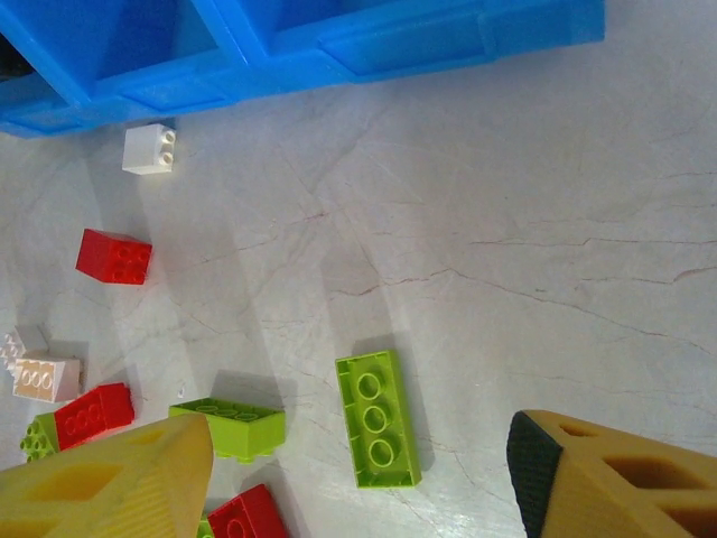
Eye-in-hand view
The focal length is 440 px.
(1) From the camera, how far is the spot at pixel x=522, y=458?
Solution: 0.086 meters
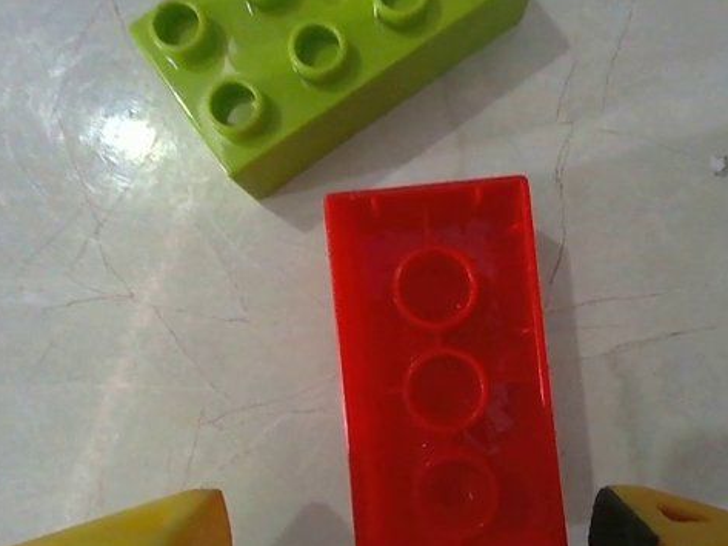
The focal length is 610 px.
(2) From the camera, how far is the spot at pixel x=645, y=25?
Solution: 0.116 meters
